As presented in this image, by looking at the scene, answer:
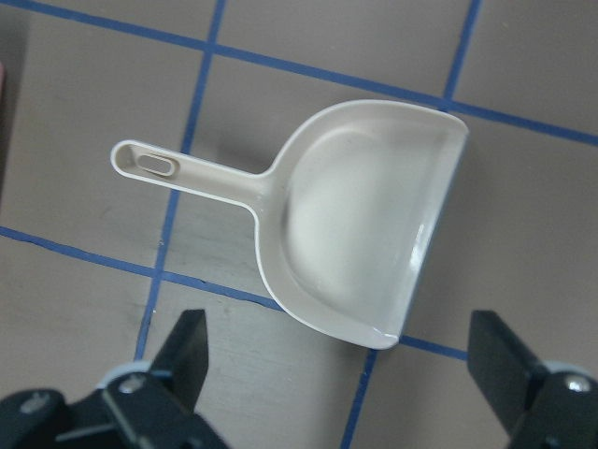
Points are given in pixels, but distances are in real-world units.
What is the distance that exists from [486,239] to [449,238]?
0.116 feet

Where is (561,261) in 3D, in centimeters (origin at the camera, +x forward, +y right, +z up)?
(42.4, 25.3, -3.7)

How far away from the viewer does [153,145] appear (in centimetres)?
44.4

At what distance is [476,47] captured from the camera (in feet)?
1.392

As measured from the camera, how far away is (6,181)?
0.453m

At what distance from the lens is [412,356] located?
43.4cm

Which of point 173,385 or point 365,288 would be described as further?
point 365,288

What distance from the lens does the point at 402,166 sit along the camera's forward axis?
0.434 meters

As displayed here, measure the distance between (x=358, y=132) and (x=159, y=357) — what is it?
14.25 inches

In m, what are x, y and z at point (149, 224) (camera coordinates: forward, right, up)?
(0.447, -0.160, -0.002)

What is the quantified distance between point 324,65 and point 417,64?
92 millimetres

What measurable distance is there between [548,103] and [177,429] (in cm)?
45.6

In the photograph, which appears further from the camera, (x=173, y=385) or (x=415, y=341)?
(x=415, y=341)

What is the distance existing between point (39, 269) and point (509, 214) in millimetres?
484

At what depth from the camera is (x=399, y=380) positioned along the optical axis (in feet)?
1.429

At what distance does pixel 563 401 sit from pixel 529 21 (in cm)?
43.5

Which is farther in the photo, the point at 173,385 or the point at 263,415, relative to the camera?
the point at 263,415

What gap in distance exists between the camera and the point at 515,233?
16.76 inches

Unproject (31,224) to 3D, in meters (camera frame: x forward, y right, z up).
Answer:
(0.452, -0.285, -0.002)

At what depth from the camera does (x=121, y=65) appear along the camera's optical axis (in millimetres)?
446

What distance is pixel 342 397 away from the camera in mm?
440
